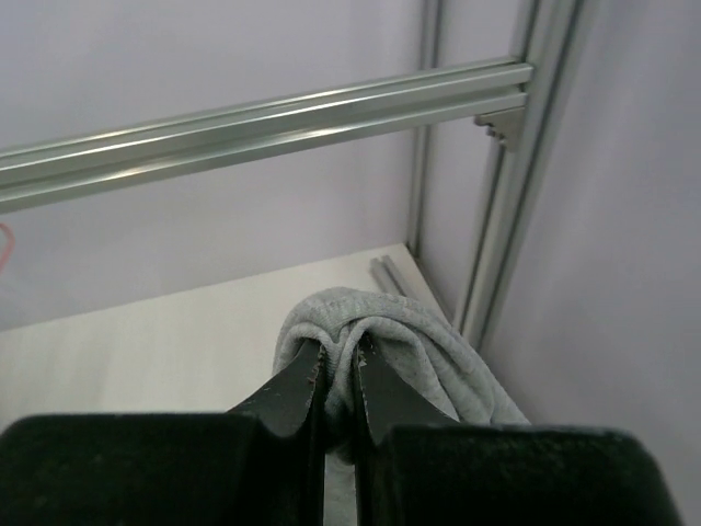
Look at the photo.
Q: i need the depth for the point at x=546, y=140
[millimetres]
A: about 358 millimetres
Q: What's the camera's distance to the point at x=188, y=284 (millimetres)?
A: about 865 millimetres
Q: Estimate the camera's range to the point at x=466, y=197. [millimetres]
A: about 680 millimetres
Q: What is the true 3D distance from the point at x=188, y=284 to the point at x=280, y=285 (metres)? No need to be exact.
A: about 0.19 metres
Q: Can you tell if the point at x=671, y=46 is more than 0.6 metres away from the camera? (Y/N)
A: N
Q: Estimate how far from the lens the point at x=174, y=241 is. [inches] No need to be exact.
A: about 31 inches
